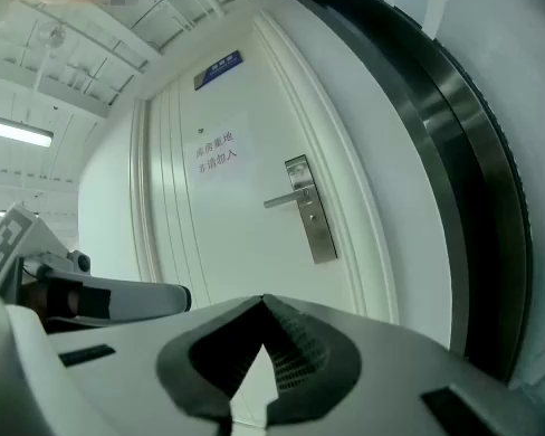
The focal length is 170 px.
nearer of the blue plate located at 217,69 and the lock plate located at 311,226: The lock plate
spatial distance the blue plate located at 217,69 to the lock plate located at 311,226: 91.7 centimetres
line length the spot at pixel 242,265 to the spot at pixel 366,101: 67.8 centimetres
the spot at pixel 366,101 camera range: 42.8 centimetres
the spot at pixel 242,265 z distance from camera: 57.2 centimetres
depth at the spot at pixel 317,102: 46.3 centimetres
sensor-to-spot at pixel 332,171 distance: 45.3 centimetres
